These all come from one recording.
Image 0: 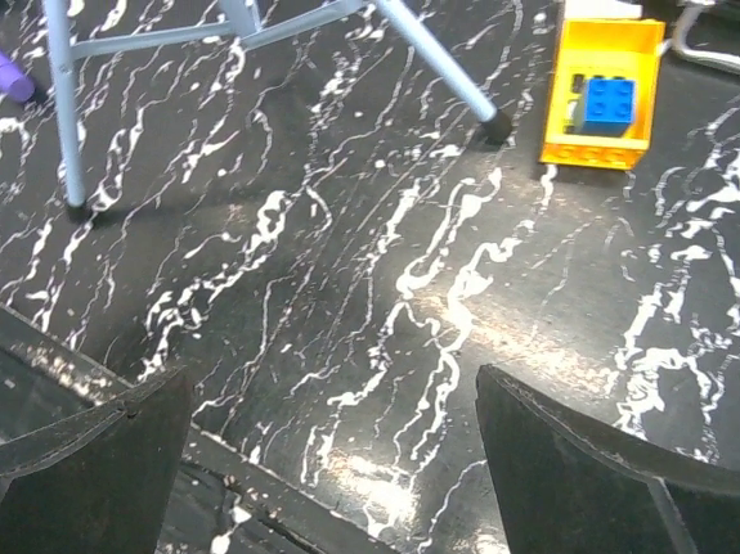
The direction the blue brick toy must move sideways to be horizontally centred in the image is left.
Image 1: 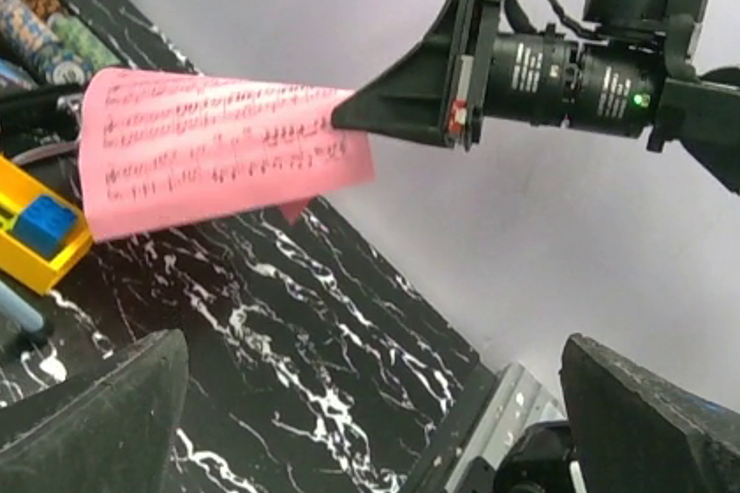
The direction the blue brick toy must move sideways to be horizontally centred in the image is right.
